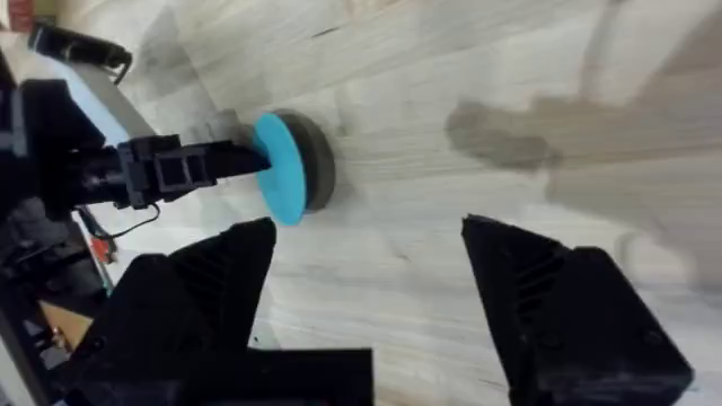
Prompt: Find the depth of the spot at pixel (656, 47). Use centimeters. Digits only.
Response: 23.0

Prompt: Please give distance of the spot at pixel (252, 341) from the spot at pixel (296, 312). Use centimeters. Digits only.
Response: 14.5

Prompt: How far into the scene is the spot at pixel (296, 312), counting from the camera (centimeters)? Digits only.
Response: 52.5

Prompt: Which lies at a shorter distance from the camera: the spot at pixel (252, 341) or the spot at pixel (316, 112)?
Response: spot at pixel (316, 112)

Prompt: Which is farther out, the spot at pixel (292, 318) or the spot at pixel (335, 139)?
Response: spot at pixel (292, 318)

Prompt: At what distance from the camera does the spot at pixel (310, 49) appear (centimeters)? Digits only.
Response: 36.8

